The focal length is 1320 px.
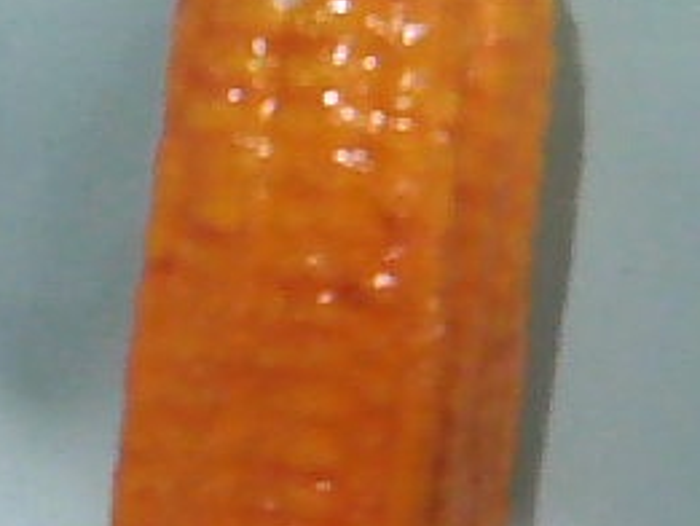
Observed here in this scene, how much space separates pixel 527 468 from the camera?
150 millimetres

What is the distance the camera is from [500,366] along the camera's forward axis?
0.124m

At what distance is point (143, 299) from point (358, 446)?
2.6 cm

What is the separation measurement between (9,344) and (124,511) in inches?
1.98

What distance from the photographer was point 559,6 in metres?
0.145

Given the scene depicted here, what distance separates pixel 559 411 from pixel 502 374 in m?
0.027

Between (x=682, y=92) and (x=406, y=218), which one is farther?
(x=682, y=92)

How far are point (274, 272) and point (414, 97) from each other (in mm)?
19

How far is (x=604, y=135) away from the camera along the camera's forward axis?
0.146 metres

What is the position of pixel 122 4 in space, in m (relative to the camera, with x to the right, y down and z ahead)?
(-0.027, -0.031, 0.158)

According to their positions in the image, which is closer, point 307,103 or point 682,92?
point 307,103

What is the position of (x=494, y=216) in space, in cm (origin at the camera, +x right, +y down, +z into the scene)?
(1.3, -0.4, 11.8)

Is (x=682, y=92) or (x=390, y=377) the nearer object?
(x=390, y=377)

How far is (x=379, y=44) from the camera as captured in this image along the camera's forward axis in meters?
0.112

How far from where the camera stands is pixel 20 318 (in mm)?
166

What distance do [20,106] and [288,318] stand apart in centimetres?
6.6

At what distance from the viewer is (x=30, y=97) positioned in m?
0.162

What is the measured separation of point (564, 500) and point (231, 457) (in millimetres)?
50

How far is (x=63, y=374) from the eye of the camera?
16.6cm

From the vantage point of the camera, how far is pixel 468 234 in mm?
115

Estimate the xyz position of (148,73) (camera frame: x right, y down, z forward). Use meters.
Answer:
(-0.024, -0.023, 0.158)
